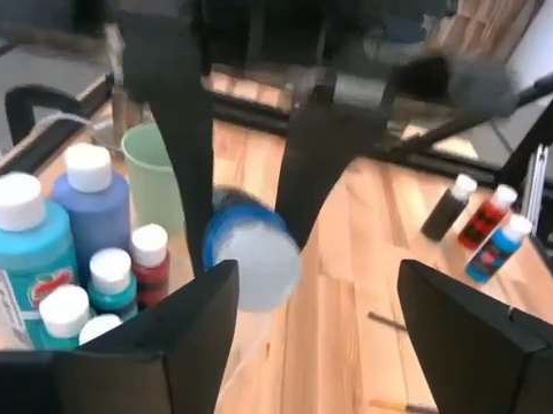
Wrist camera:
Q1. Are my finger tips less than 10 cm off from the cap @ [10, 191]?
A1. no

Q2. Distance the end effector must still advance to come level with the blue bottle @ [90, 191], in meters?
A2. 0.142 m

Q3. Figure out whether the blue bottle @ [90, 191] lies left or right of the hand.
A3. left

